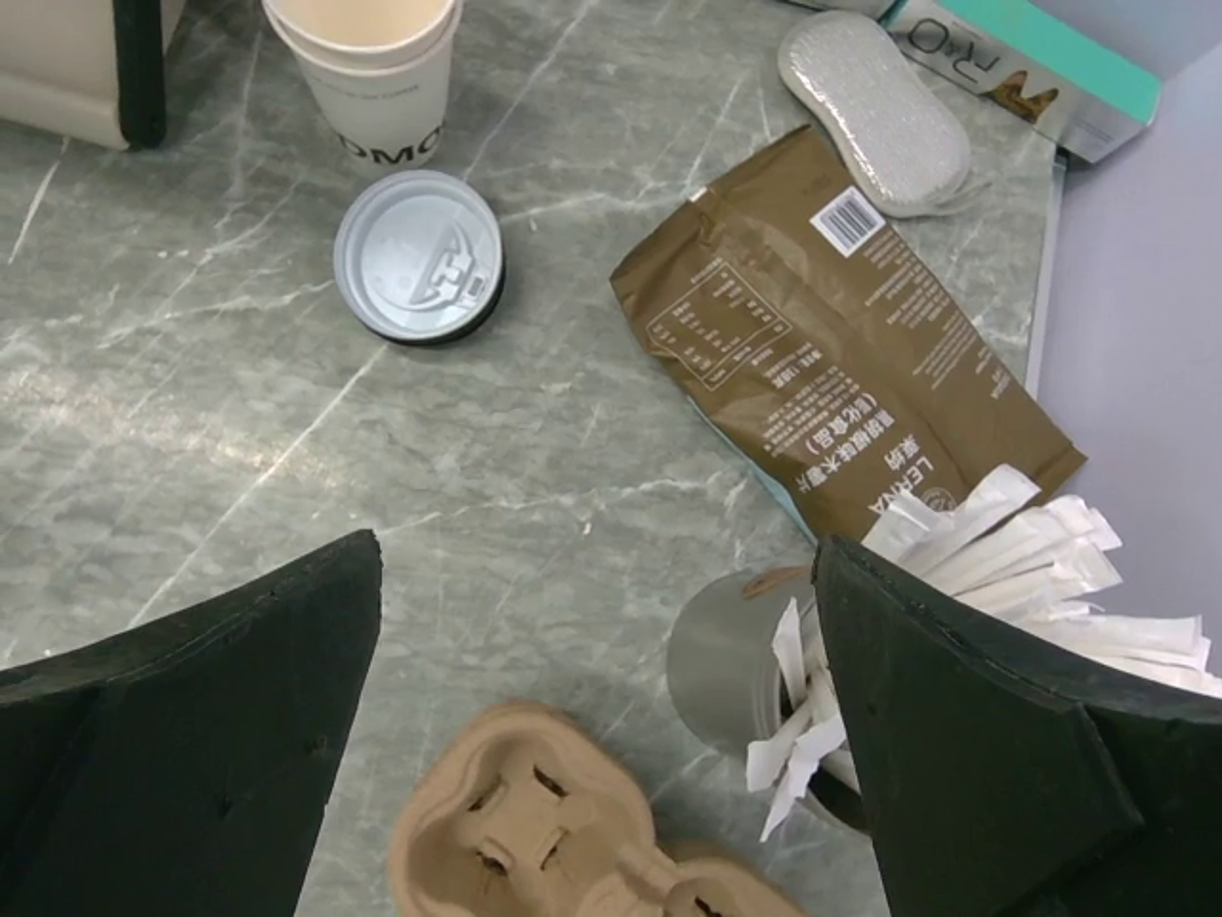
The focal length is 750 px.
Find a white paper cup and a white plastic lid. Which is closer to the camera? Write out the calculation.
White paper cup: at (384, 113), depth ≈ 37.5 cm
White plastic lid: at (417, 243), depth ≈ 41.3 cm
Depths: 37.5 < 41.3
Closer: white paper cup
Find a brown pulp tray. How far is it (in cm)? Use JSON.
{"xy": [527, 822], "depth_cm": 36.9}
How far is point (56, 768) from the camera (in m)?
0.07
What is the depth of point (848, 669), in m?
0.13
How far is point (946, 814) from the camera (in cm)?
8.9
